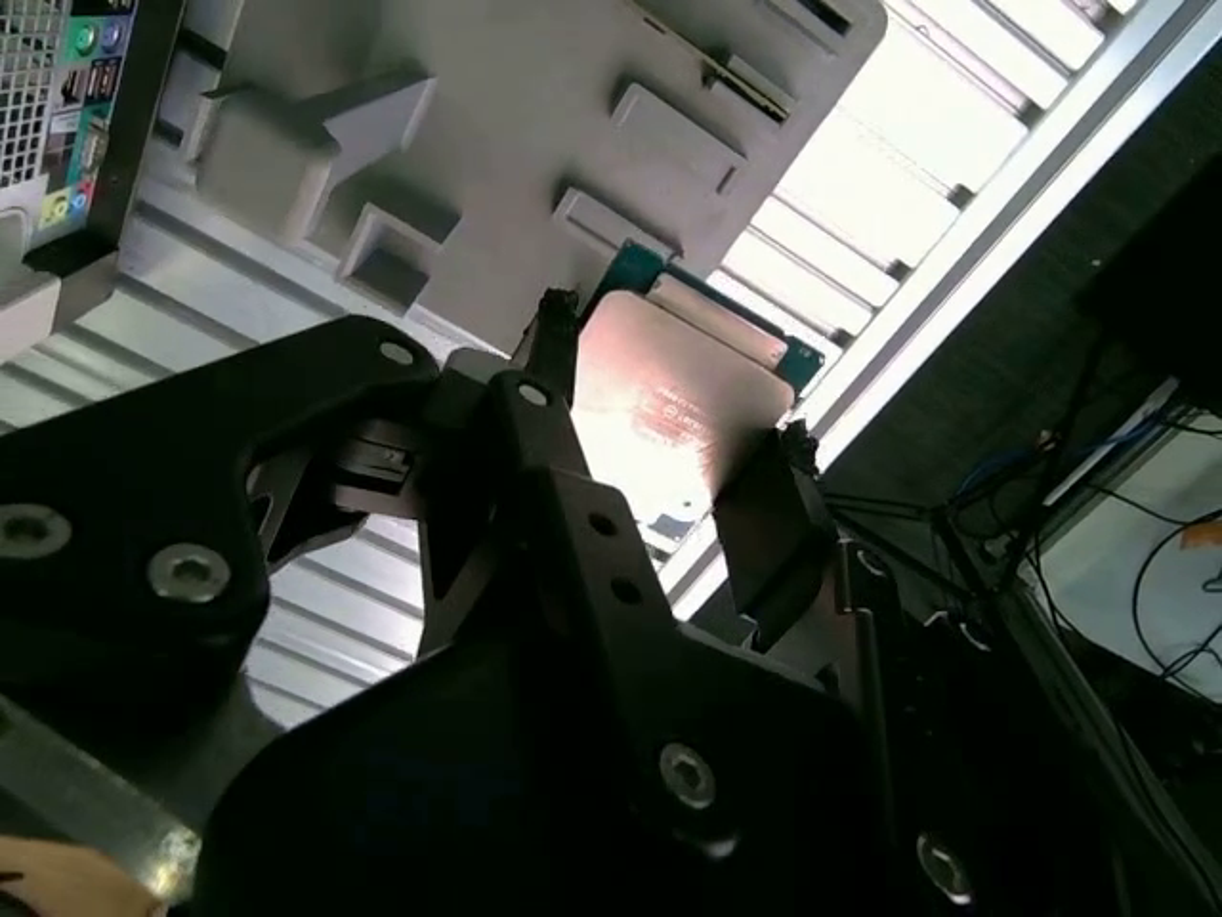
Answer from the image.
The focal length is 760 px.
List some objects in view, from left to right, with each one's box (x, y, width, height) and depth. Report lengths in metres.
- gray plastic panel: [223, 0, 663, 352]; 0.309 m
- gray plastic panel: [336, 204, 113, 111]; 0.337 m
- gray plastic panel: [556, 189, 118, 69]; 0.323 m
- gray plastic panel: [613, 84, 132, 111]; 0.305 m

